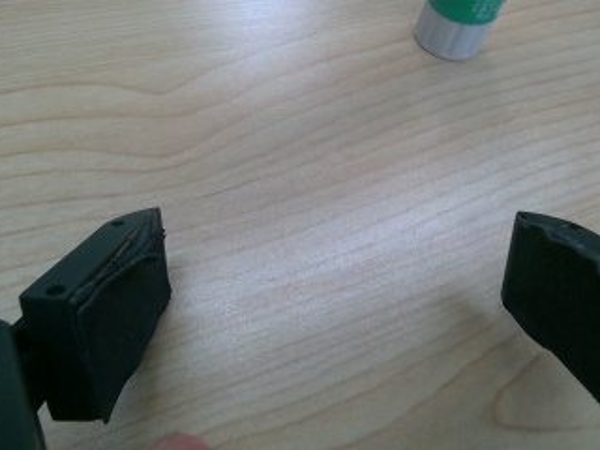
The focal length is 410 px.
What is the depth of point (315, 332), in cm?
10.0
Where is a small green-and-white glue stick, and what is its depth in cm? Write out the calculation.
Position in the image: (458, 23)
Edge pixels: (415, 30), (488, 30)
Span in the image = 488 − 415 = 73 px
True span ≈ 2.4 cm
Depth = focal length × true span / span in the image = 410 × 2.4 / 73 = 13.5 cm
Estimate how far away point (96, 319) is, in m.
0.063
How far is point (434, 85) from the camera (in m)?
0.139
